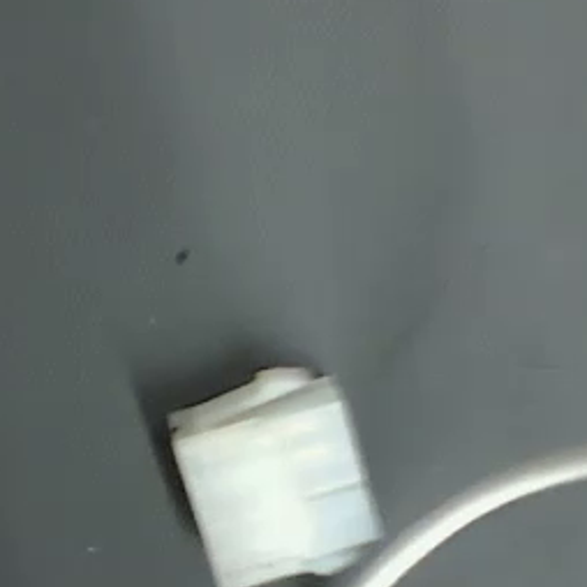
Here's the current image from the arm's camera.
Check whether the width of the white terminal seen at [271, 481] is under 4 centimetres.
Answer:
yep
